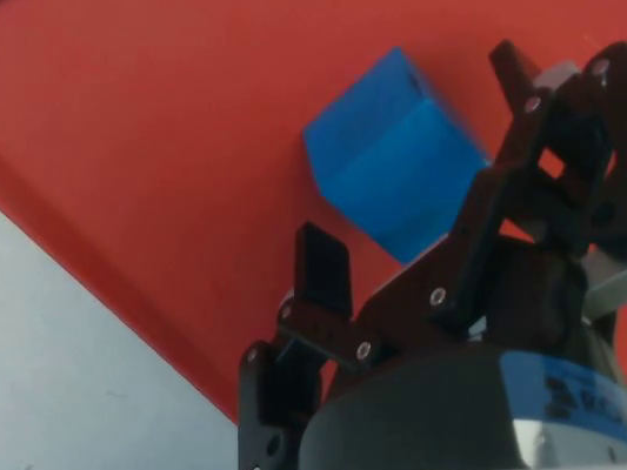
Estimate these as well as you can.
Input: Distance of the point at <259, 15> from the lens (inches)? Return JSON.
Output: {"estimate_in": 10.0}
Input: What's the depth to the point at <406, 22> (inches)? Return JSON.
Output: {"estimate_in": 10.4}
Input: For this image, is the point at <265, 33> less than 20 inches away from the camera? Return JSON.
Output: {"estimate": true}
Input: how far away is the point at <267, 323> from the camera in this shot
Answer in inches. Return JSON.
Output: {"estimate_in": 13.4}
Input: Find the difference in distance from the camera, the point at <60, 394> versus the point at <549, 45>. Answer in inches. Return JSON.
Output: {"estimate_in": 3.1}
Input: Along the viewing direction, how far away is the point at <67, 277> (inches)? Return JSON.
Output: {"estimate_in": 12.3}
Input: What is the true 3D distance from the point at <67, 277> to the point at <60, 394> (inches)? Return JSON.
Output: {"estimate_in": 2.9}
Input: Between the point at <406, 22> and the point at <267, 323>, how far is it (inches)? Return JSON.
Output: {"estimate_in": 6.0}
